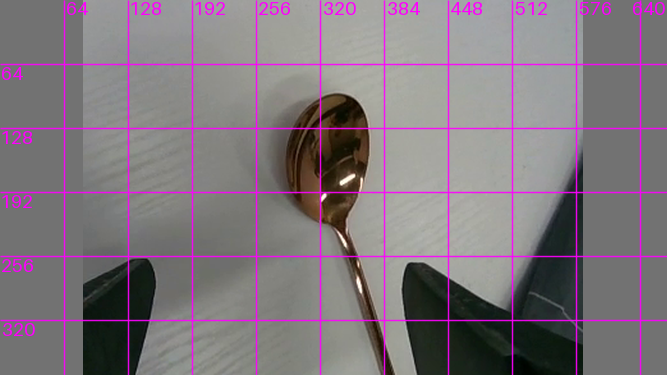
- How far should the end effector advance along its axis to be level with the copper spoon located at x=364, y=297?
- Close to 28 mm.
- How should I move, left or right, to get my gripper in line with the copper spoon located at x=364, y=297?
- Right, I think.
